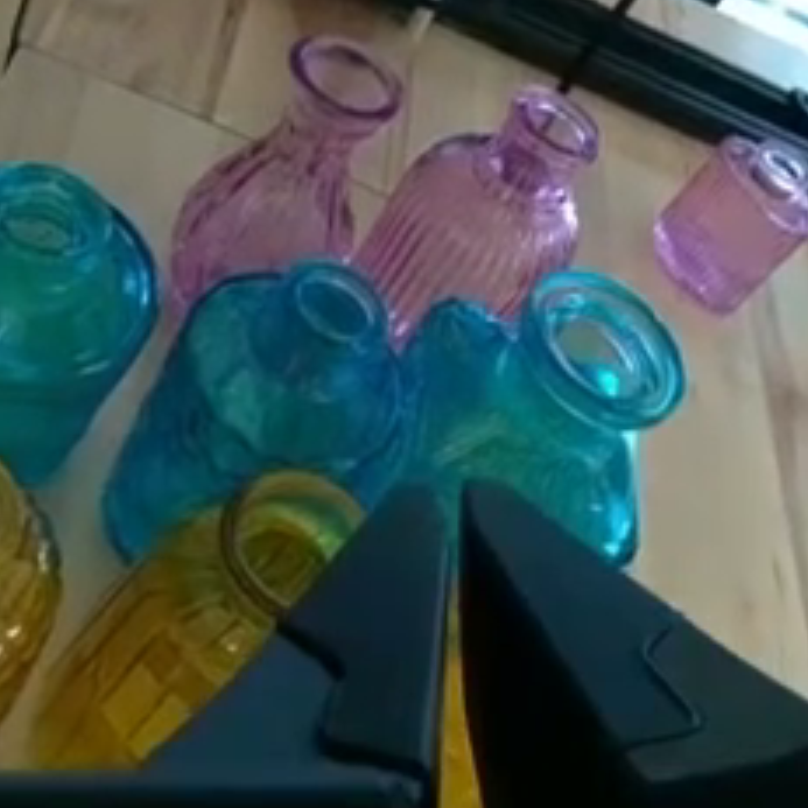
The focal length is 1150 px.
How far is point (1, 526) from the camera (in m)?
0.23
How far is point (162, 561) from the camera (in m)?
0.24
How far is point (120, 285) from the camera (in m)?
0.29
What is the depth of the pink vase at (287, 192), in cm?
37.0
